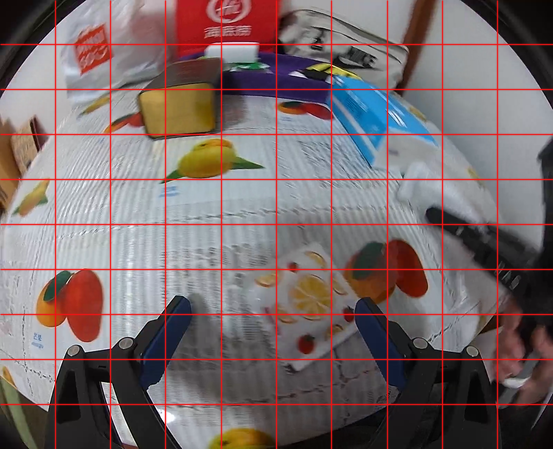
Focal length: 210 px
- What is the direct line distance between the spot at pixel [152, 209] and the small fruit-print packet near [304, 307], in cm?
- roughly 12.9 centimetres
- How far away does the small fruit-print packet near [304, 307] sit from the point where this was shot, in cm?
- Depth: 12.2 centimetres.
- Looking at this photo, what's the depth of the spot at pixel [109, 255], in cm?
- About 11.9 centimetres.
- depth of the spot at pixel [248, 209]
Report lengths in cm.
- The camera is 15.3 centimetres from the spot at pixel [248, 209].
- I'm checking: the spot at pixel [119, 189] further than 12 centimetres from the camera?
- Yes
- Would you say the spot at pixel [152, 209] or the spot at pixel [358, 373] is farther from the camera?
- That would be the spot at pixel [152, 209].
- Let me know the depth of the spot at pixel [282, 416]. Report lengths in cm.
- 8.7 centimetres, roughly.
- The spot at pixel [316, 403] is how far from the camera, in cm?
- Roughly 9.2 centimetres from the viewpoint.
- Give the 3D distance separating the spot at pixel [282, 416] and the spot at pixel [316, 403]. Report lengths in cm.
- I get 2.0 centimetres.
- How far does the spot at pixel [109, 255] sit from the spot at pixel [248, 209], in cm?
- roughly 11.1 centimetres
